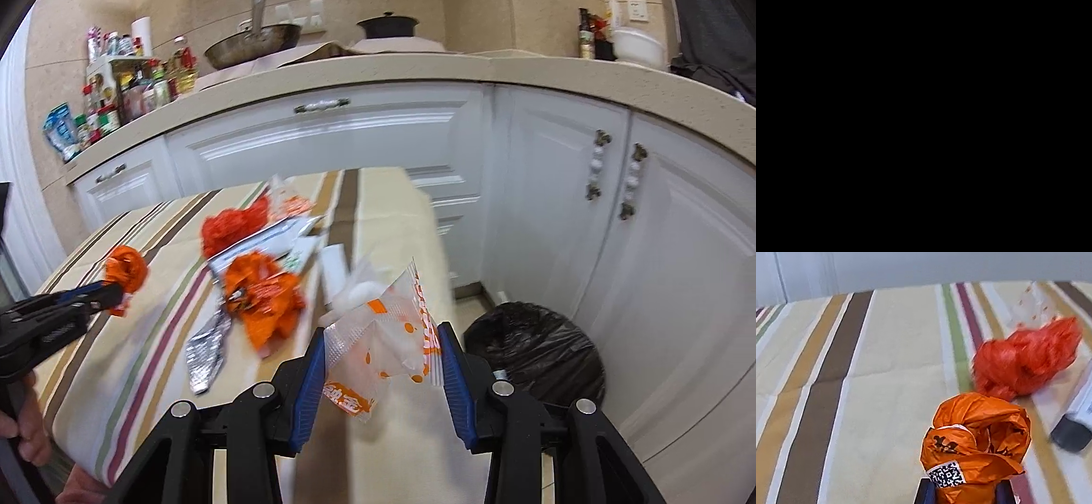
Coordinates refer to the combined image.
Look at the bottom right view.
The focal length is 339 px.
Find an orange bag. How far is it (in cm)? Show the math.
Location: (974, 459)
Endpoints: (922, 445), (1003, 480)
Span in pixels = sqrt((1003 - 922)**2 + (480 - 445)**2) = 88 px
Real span ~ 3.2 cm
Distance = focal length * real span / span in pixels = 339 * 3.2 / 88 = 12.3 cm
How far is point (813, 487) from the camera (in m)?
0.195
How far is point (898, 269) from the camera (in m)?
0.541
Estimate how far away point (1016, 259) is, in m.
0.582
